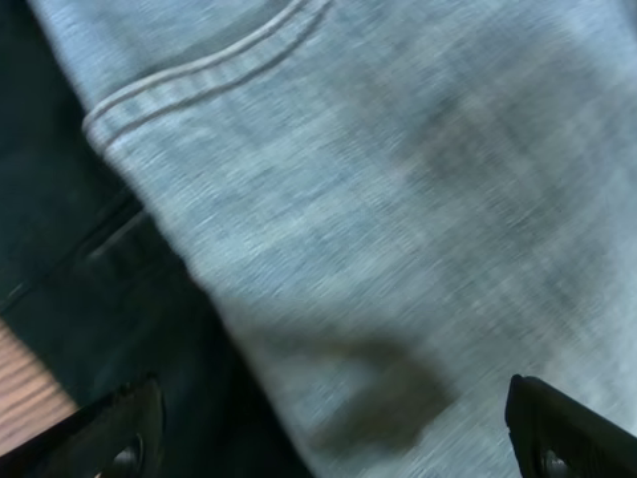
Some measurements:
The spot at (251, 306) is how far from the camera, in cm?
11.8 cm
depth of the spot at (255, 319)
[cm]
11.8 cm
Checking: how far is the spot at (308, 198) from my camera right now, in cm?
12.3 cm
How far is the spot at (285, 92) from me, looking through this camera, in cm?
12.7 cm
